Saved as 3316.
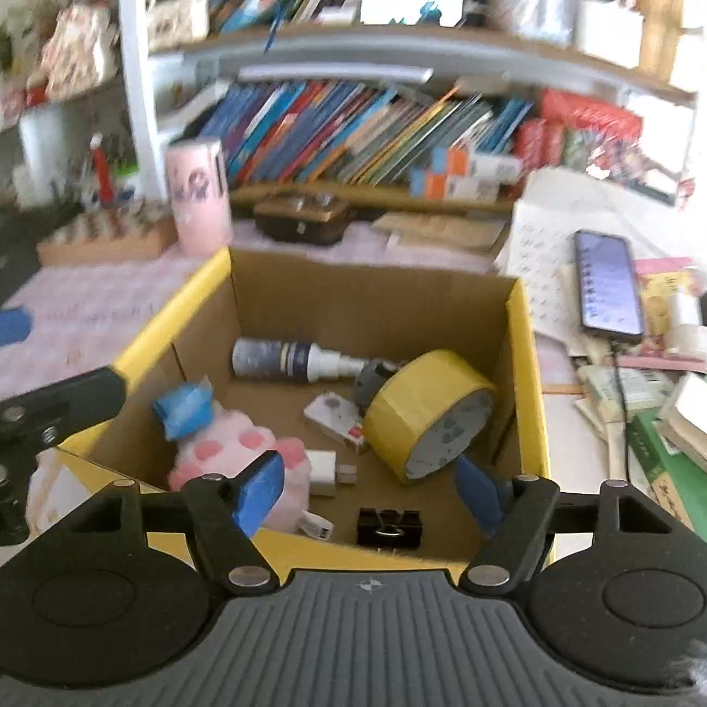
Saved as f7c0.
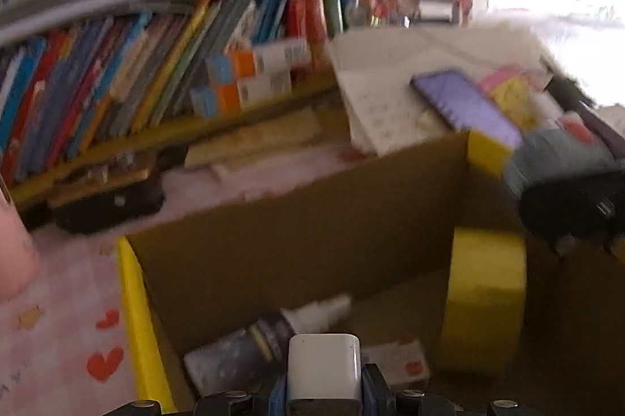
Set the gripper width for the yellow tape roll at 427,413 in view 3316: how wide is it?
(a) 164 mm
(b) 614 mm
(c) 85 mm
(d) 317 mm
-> (c) 85 mm
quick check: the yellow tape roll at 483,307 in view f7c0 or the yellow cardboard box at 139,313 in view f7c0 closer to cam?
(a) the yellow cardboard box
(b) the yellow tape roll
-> (a) the yellow cardboard box
